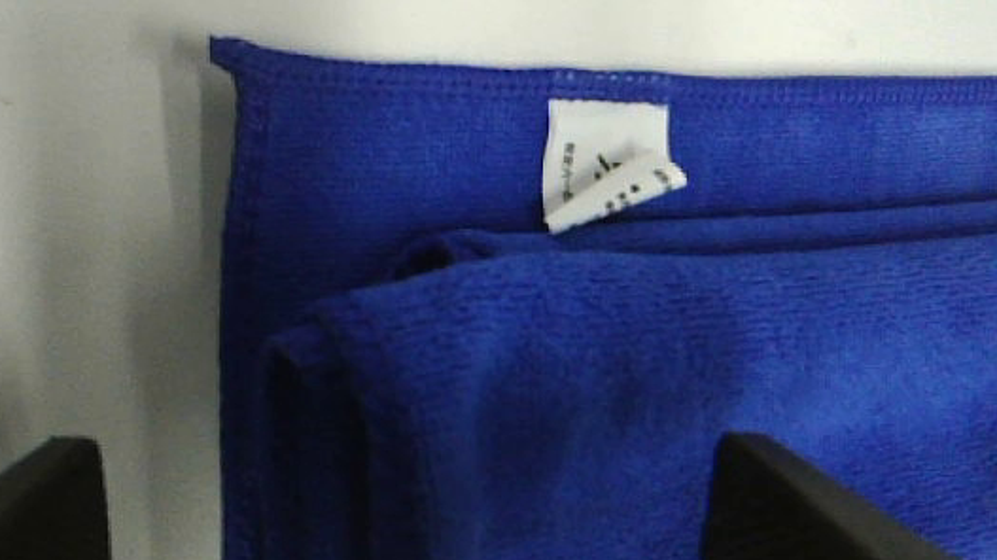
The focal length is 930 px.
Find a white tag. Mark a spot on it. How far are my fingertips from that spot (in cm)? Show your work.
Where the fingertips would meet: at (406, 503), depth ≈ 12.1 cm
White tag: at (598, 163), depth ≈ 17.3 cm
Ahead = object depth - fingertip depth = 17.3 - 12.1 = 5.2 cm
Right of the fingertips ≈ 3.5 cm
Down from the fingertips ≈ -4.9 cm
Total distance = √(ahead² + right² + down²) = √(5.2² + 3.5² + (-4.9)²) = 8.0 cm
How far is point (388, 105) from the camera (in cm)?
15.7
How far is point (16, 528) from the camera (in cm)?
9.4
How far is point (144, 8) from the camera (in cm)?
14.3
